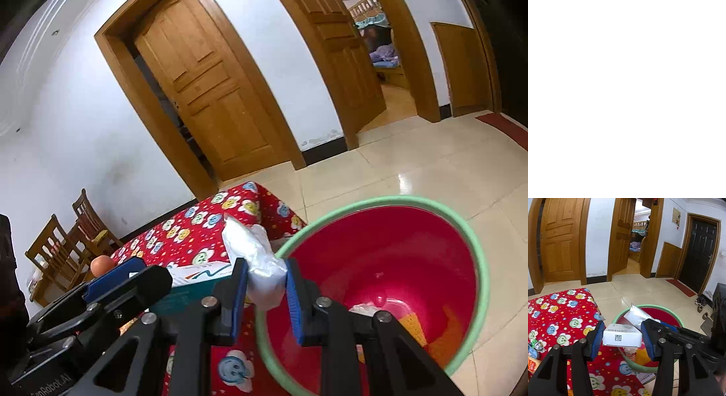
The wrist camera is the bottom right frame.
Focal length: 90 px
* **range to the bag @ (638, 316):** 0.175 metres.
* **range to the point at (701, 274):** 1.663 metres.
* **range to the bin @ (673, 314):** 0.310 metres.
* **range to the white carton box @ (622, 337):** 0.100 metres.
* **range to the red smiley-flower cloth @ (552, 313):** 0.221 metres.
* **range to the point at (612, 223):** 1.058 metres.
